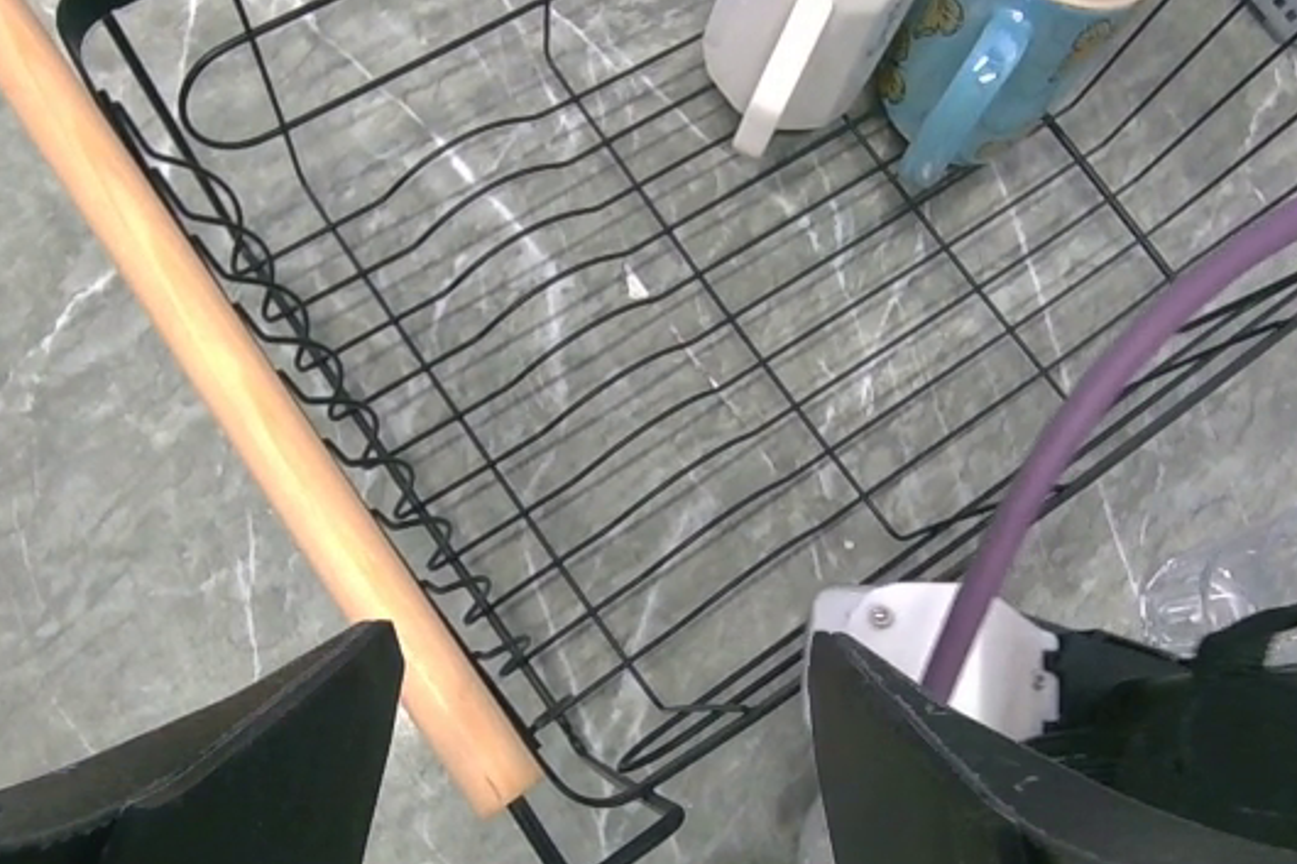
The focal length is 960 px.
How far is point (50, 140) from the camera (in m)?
0.240
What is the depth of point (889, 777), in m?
0.105
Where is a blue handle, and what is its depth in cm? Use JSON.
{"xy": [994, 57], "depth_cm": 38.5}
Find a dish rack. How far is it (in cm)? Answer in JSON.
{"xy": [652, 387], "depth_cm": 45.8}
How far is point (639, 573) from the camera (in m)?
0.439
